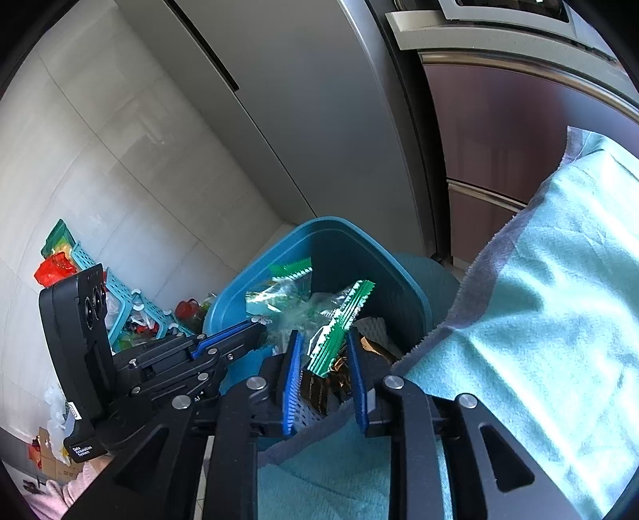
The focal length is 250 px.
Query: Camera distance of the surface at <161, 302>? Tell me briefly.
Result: 43 inches.
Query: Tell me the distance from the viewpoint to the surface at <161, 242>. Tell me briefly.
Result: Depth: 40 inches.
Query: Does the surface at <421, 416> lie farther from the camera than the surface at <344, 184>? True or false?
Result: False
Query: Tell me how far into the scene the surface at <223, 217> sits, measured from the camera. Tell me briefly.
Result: Approximately 46 inches.
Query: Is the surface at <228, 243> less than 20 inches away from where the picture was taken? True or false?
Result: False
